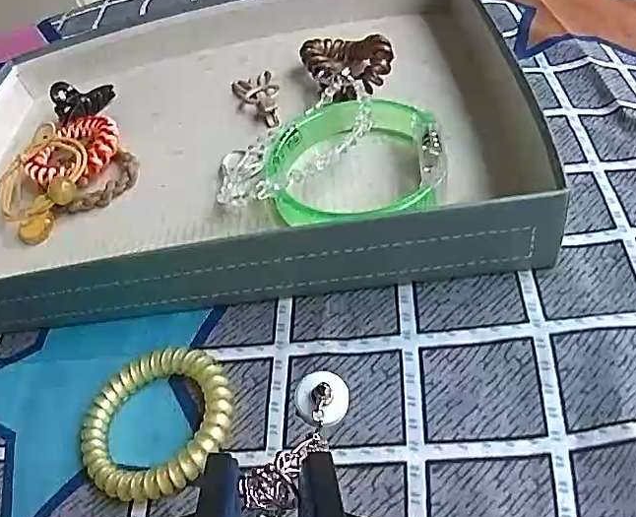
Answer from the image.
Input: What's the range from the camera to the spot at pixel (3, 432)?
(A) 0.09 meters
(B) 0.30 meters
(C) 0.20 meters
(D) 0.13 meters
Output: C
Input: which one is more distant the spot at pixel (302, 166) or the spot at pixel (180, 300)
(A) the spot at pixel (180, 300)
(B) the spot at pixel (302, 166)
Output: B
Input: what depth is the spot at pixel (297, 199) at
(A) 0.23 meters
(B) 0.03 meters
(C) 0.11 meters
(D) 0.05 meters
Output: A
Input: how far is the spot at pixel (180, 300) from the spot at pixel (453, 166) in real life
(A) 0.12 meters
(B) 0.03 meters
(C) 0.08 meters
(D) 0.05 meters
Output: A
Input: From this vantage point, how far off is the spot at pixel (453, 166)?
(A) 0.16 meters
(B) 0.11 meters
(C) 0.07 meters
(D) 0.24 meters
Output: D
